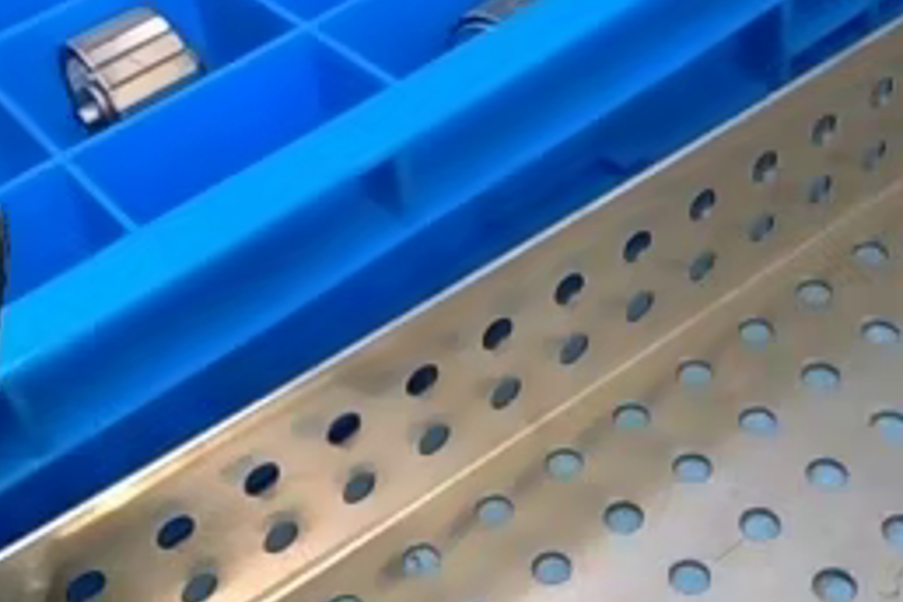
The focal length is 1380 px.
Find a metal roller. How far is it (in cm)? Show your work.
Pixel: (127, 64)
Edges: (71, 91), (181, 36)
Span in pixels = √((181 - 71)² + (91 - 36)²) = 123 px
True span ≈ 2.5 cm
Depth = focal length · true span / span in pixels = 1380 · 2.5 / 123 = 28.0 cm
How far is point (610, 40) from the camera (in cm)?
23.0
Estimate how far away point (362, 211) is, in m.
0.216
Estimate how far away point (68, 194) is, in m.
0.253
